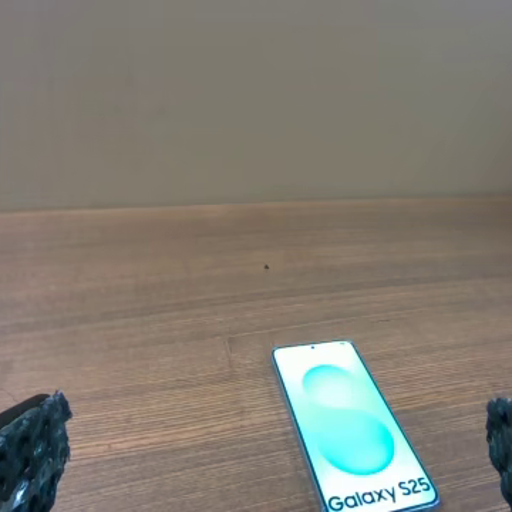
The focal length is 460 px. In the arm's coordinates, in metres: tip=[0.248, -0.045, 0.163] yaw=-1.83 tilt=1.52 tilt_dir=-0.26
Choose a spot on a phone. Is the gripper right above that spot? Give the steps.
Phone: pixel (369, 475)
Spot straight below the gripper: below the picture
Offset right in the picture ≈ 0.062 m
Offset up in the picture ≈ 0.112 m
Picture right, in the arm's axes = (cos(yaw), sin(yaw)) = (cos(-1.83), sin(-1.83)) = (-0.256, -0.967)
Picture up, in the arm's axes = (-sin(yaw), cos(yaw)) = (0.967, -0.256)
Move = offset right × picture right + offset up × picture up = 0.062 × (-0.256, -0.967) + 0.112 × (0.967, -0.256) = (0.092, -0.089) m
New position = tip + move = (0.248, -0.045) + (0.092, -0.089) = (0.340, -0.134) m
Distance to move = √(0.092² + (-0.089)²) = 0.128 m
Lined up (within 0.02 m)? 0.128 ≥ 0.02, so no
